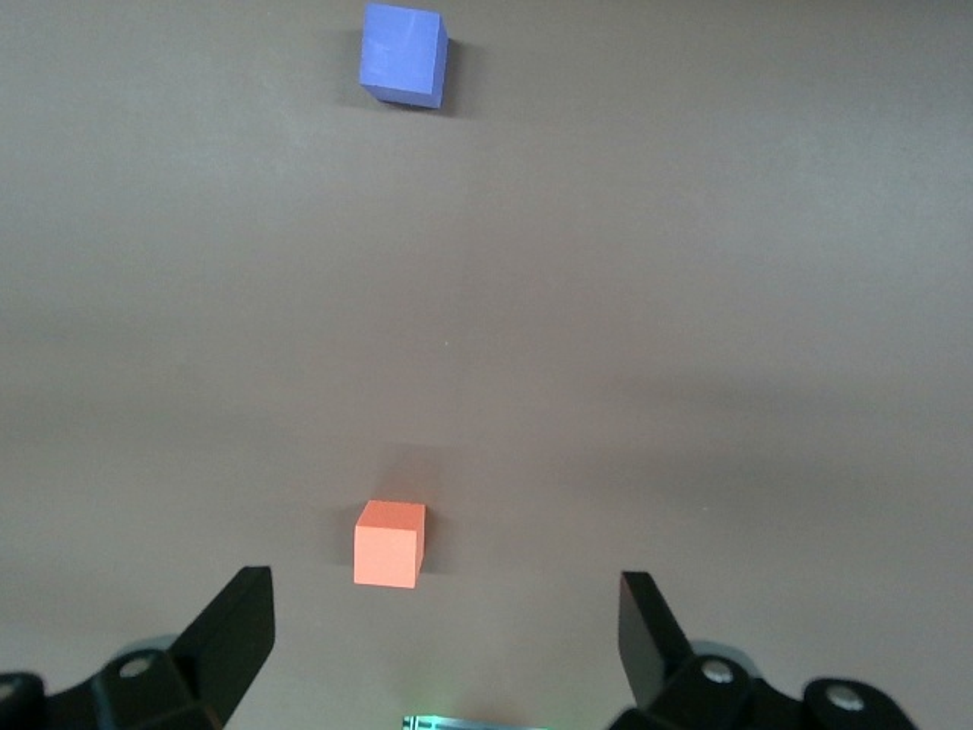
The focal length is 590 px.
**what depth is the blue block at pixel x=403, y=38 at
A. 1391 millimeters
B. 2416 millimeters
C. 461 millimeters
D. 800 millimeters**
C.

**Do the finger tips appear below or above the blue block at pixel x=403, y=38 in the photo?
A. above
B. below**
B.

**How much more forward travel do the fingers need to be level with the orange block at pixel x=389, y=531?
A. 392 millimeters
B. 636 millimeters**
A.

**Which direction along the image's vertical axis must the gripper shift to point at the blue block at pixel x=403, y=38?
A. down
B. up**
B.

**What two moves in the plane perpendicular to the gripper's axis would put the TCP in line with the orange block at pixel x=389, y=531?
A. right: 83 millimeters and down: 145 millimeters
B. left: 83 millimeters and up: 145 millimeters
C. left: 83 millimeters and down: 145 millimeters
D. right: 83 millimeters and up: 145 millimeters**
C.

